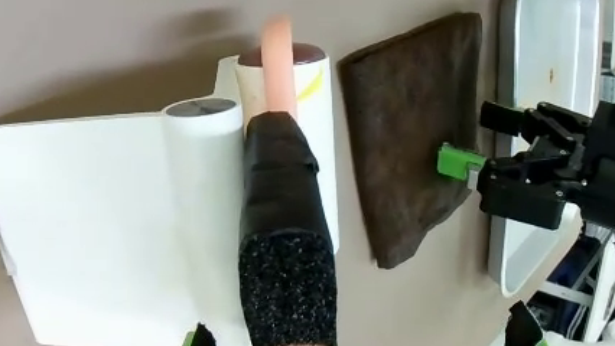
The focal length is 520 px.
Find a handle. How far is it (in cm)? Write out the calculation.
Pixel: (290, 315)
Endpoints: (238, 254), (332, 244)
Apparent size = √((332 − 238)² + (254 − 244)²) = 95 px
Actual size ≈ 1.9 cm
Distance from the camera = focal length × actual size / apparent size = 520 × 1.9 / 95 = 10.4 cm
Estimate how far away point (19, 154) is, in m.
0.175
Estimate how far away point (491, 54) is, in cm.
46.8
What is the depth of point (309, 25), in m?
0.296
